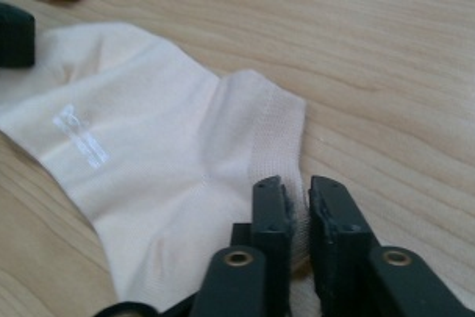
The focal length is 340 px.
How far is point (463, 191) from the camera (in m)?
0.11
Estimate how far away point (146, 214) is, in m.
0.11
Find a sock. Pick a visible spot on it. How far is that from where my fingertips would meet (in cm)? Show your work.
Where the fingertips would meet: pixel (296, 206), depth: about 11.2 cm
Sock: pixel (157, 136), depth: about 13.3 cm
Forward = object depth - fingertip depth = 13.3 - 11.2 = 2.1 cm
Right of the fingertips: about -5.3 cm
Down from the fingertips: about -2.6 cm
Total distance = sqrt(forward^2 + right^2 + down^2) = sqrt(2.1^2 + (-5.3)^2 + (-2.6)^2) = 6.3 cm
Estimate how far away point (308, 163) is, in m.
0.12
